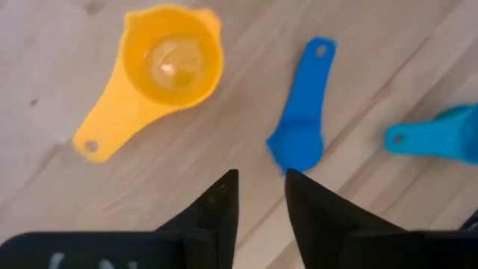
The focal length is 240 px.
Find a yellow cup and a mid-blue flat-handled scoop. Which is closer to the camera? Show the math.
Yellow cup: pixel (168, 66), depth ≈ 20.3 cm
Mid-blue flat-handled scoop: pixel (294, 142), depth ≈ 22.4 cm
Compare the depths: 20.3 < 22.4
Closer: yellow cup
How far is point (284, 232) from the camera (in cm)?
26.3
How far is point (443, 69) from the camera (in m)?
0.27
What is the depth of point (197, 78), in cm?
20.4
